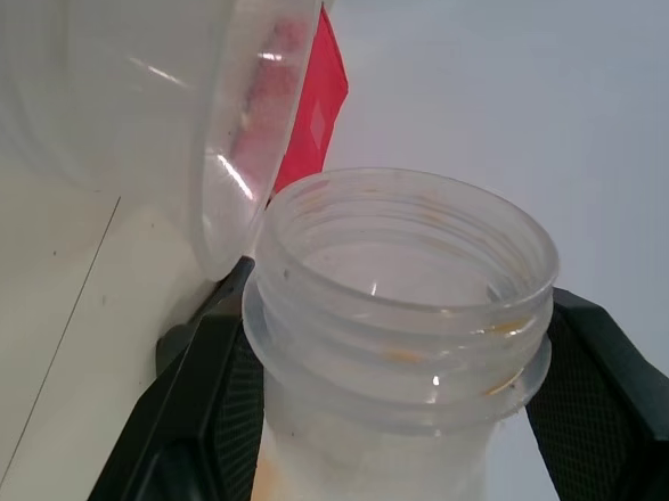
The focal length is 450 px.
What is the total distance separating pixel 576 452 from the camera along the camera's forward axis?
0.068 meters

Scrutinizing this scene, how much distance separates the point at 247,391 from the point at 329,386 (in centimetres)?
1.3

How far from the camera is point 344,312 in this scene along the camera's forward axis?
6.5cm

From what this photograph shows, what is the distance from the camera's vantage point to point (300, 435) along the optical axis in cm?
7.9

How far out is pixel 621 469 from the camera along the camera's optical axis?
6.0 centimetres

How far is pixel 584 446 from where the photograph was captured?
2.62 inches

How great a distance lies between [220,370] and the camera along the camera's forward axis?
64mm

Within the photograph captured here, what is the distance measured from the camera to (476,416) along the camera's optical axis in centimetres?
6.8

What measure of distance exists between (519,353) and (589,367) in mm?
10

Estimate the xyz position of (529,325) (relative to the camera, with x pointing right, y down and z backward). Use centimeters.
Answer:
(3.2, 1.2, -7.3)

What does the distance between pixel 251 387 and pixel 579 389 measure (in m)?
0.051

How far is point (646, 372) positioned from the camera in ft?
0.210

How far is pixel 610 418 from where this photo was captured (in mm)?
62

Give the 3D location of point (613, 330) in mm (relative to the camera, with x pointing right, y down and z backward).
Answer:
(45, 13, -71)

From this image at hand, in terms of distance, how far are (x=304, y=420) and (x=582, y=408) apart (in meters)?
0.043

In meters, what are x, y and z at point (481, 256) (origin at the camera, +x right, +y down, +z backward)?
(0.029, 0.001, -0.088)
